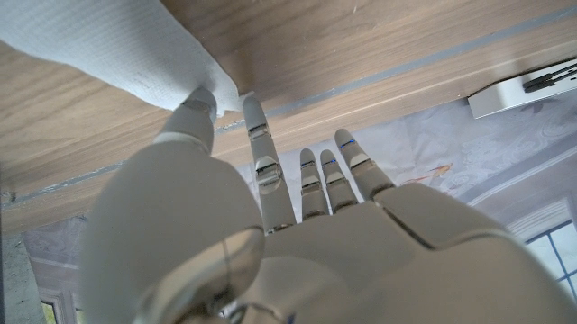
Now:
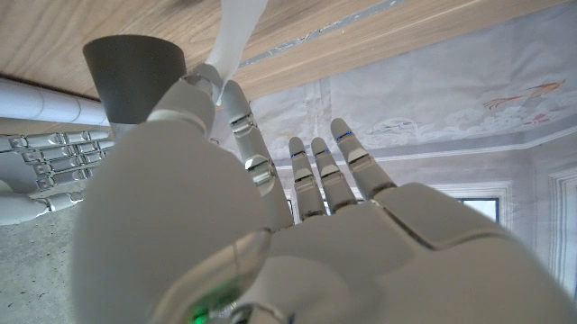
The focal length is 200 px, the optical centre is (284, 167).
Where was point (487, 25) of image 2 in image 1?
[386, 120]
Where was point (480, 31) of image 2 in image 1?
[383, 124]
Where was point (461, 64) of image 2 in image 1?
[374, 150]
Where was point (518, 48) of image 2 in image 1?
[413, 138]
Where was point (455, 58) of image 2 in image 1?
[369, 144]
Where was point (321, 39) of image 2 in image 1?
[232, 133]
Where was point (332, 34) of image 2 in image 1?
[244, 129]
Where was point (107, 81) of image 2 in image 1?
out of view
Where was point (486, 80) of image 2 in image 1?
[397, 164]
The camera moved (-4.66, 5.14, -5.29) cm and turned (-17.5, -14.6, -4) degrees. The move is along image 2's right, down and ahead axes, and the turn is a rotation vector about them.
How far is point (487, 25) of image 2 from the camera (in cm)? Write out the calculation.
Same point in image 1: (386, 120)
Lens distortion: small, but non-square pixels can throw off triangulation
Depth ≈ 36.6 cm
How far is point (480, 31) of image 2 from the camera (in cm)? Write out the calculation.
Same point in image 1: (383, 124)
Lens distortion: small, but non-square pixels can throw off triangulation
Depth ≈ 38.8 cm
